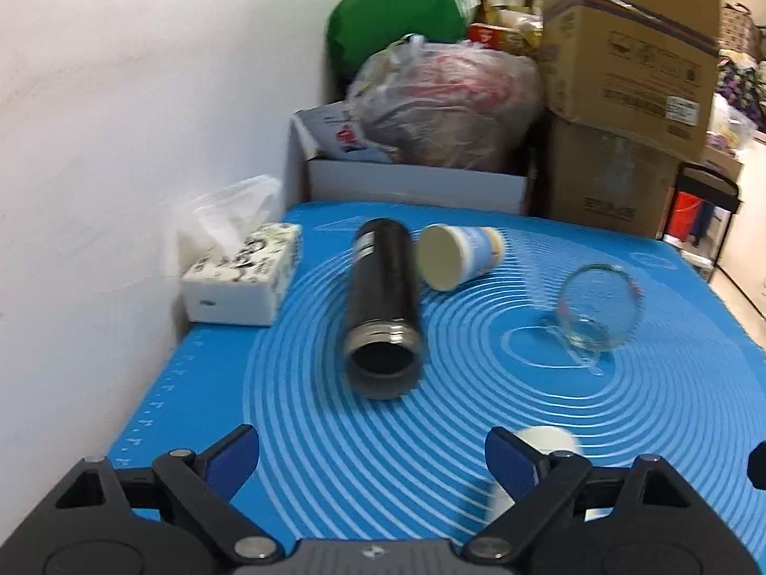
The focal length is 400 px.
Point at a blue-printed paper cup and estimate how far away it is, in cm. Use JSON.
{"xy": [454, 256], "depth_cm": 38.8}
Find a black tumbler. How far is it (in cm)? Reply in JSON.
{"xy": [383, 345], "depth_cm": 26.9}
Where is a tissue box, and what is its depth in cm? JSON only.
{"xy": [244, 290], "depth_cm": 34.4}
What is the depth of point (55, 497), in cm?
6.4
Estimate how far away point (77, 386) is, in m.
0.23
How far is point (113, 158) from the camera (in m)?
0.24
